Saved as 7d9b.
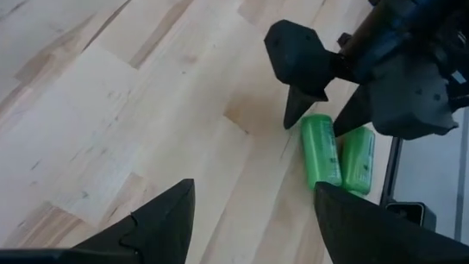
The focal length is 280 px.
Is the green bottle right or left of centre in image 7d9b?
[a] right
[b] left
a

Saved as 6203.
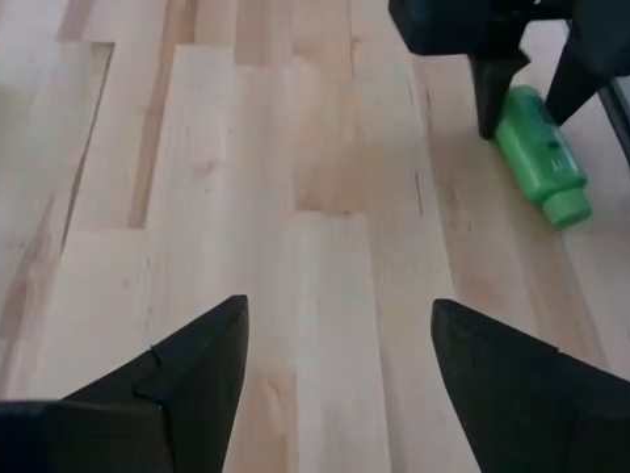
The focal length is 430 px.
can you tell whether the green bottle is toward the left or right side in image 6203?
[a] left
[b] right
b

